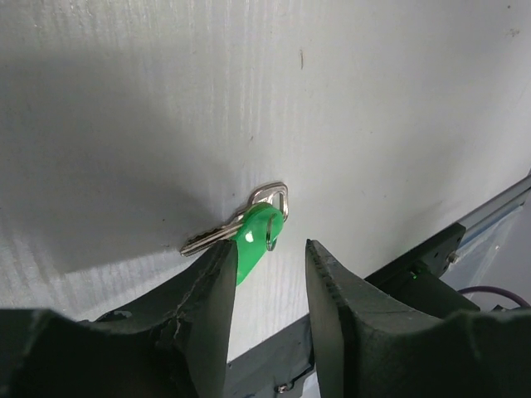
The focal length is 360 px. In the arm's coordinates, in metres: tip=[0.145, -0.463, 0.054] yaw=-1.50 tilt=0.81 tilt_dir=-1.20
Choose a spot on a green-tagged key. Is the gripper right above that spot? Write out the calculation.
Green-tagged key: at (256, 232)
Where the gripper would land: (249, 231)
Error right in the picture ≈ 0.004 m
Error up in the picture ≈ -0.003 m
Picture right, in the arm's axes = (cos(yaw), sin(yaw)) = (cos(-1.50), sin(-1.50)) = (0.071, -0.997)
Picture up, in the arm's axes = (-sin(yaw), cos(yaw)) = (0.997, 0.071)
Move = error right · picture right + error up · picture up = 0.004 · (0.071, -0.997) + (-0.003) · (0.997, 0.071) = (-0.003, -0.004) m
Goal = tip + move = (0.145, -0.463) + (-0.003, -0.004) = (0.142, -0.467) m
Distance to move = √((-0.003)² + (-0.004)²) = 0.005 m
Lined up (within 0.02 m)? 0.005 < 0.02, so yes
